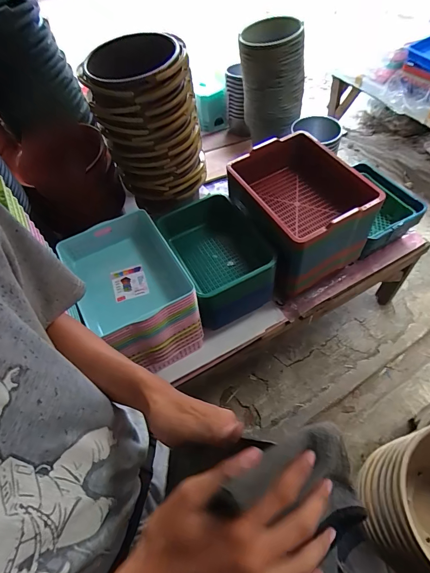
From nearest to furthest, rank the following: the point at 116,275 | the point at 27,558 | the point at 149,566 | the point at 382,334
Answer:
the point at 149,566 → the point at 27,558 → the point at 116,275 → the point at 382,334

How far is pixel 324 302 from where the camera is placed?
46.03 inches

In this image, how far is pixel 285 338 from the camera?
1554 mm

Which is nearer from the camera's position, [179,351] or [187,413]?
[187,413]

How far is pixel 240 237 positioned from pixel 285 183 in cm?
24.4

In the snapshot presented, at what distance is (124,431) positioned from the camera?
419mm

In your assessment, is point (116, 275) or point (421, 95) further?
point (421, 95)

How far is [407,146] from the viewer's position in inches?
84.11

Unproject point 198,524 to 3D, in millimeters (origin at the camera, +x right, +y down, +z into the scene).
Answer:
(-13, 183, 260)

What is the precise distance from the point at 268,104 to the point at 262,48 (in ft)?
0.643

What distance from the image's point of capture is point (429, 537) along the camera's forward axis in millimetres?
588

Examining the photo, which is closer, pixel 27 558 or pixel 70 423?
pixel 27 558

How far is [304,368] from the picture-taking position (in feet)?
4.832

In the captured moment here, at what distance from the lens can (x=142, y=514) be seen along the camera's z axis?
1.438 feet

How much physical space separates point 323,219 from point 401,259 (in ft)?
1.418

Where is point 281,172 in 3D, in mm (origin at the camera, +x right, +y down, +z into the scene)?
(216, -367, 1087)

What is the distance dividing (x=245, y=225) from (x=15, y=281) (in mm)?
788

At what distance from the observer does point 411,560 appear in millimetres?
587

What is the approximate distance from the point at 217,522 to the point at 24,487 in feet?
0.556

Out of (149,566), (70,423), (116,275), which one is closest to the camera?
(149,566)

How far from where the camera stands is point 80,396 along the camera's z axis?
35.6 cm

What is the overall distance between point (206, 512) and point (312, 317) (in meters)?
0.965

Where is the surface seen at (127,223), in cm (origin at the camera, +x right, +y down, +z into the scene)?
(-24.6, -17.6, 94.6)
